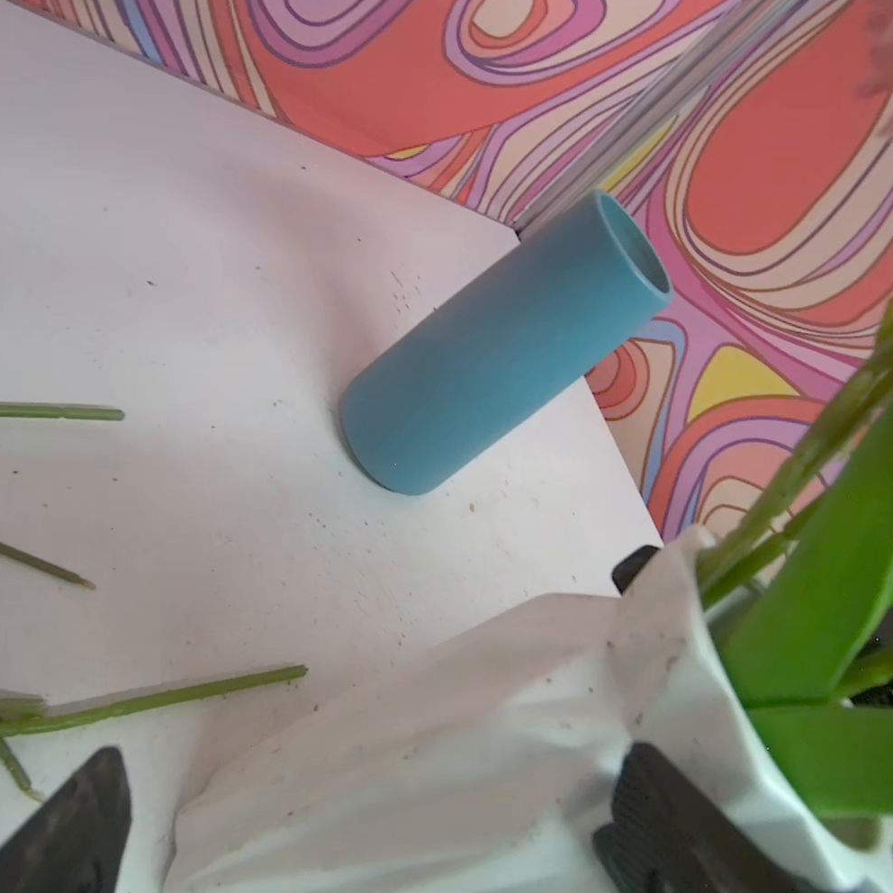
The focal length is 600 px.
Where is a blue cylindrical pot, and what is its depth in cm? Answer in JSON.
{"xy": [557, 304], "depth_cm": 32.8}
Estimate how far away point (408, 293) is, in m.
0.59
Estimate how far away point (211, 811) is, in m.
0.23
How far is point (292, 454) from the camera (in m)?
0.40
